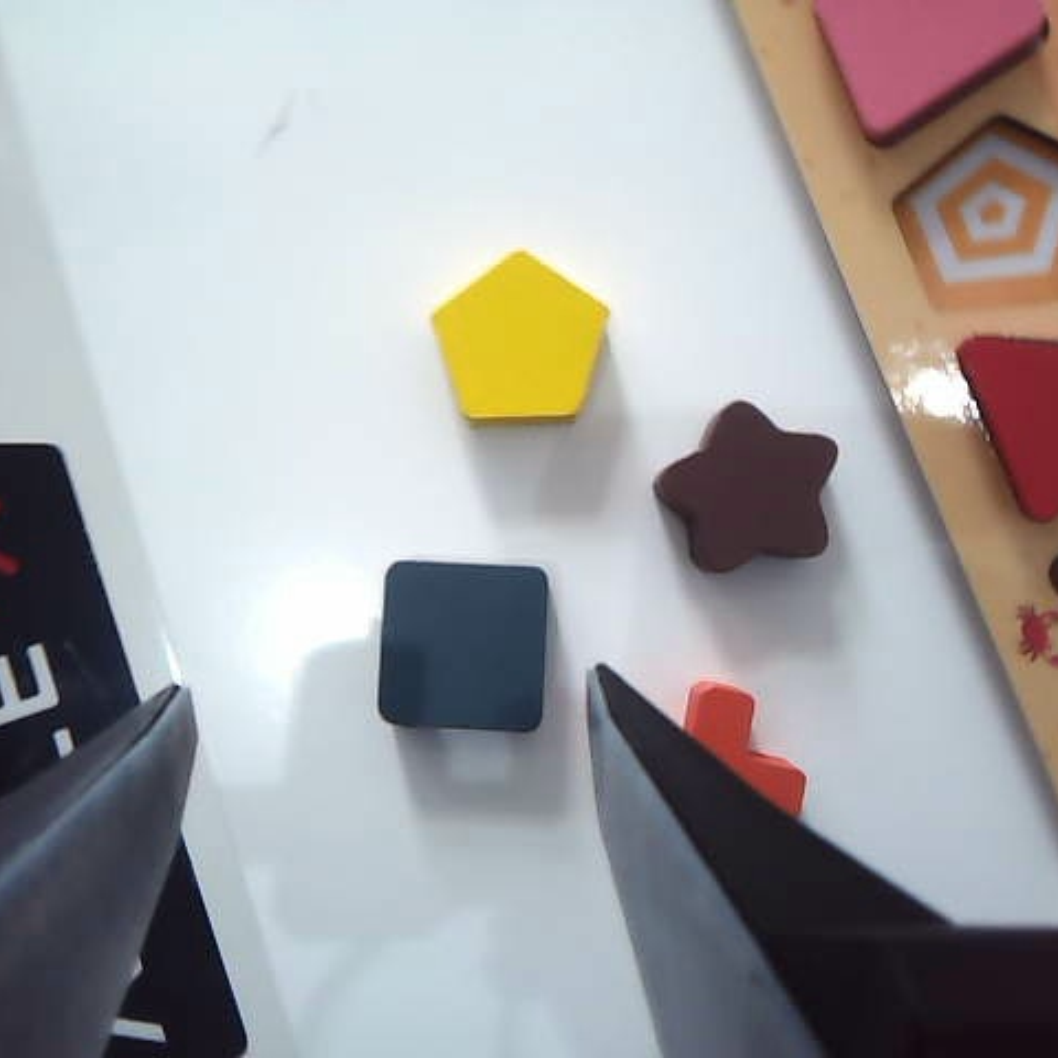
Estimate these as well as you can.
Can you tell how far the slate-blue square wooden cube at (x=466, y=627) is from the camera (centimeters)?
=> 19.6
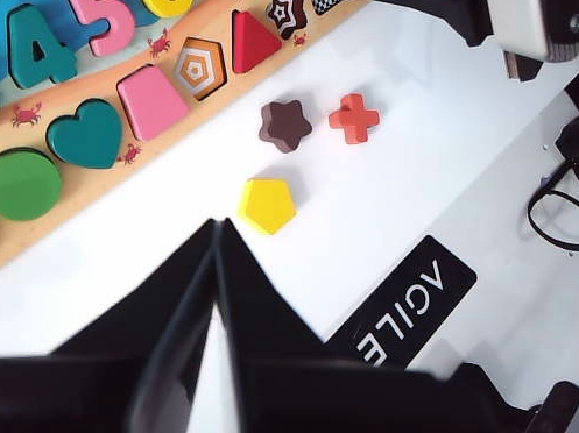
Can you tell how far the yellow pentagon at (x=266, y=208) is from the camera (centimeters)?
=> 31.6
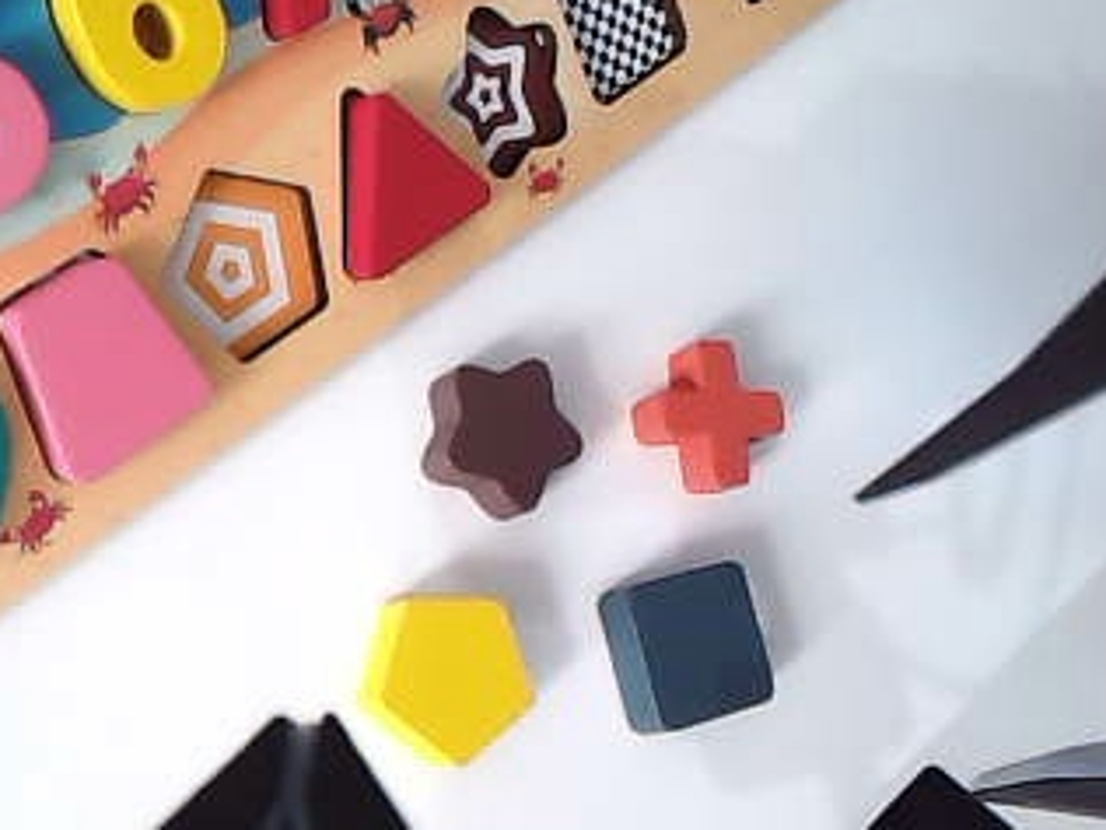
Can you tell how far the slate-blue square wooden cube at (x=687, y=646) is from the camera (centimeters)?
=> 34.3
